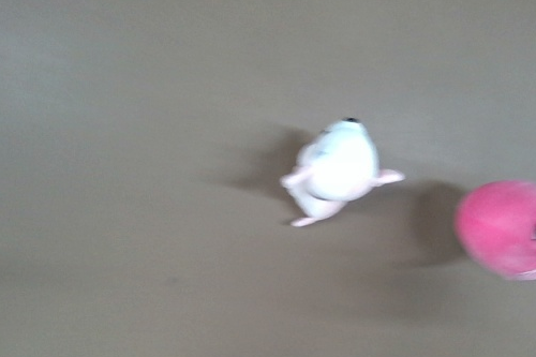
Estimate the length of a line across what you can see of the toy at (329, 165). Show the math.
Physical span ~ 9.7 cm
Endpoints: (315, 138), (348, 201)
Span in the image = sqrt((348 - 315)**2 + (201 - 138)**2) = 71 px
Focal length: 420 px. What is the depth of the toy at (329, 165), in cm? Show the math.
Depth = focal length * physical span / span in the image = 420 * 9.7 / 71 = 57.4 cm
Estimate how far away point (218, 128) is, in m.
0.66
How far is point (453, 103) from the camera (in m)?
0.75
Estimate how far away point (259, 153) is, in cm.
68.0
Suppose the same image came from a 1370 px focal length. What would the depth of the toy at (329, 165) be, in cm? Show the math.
Depth = focal length * physical span / span in the image = 1370 * 9.7 / 71 = 187.2 cm
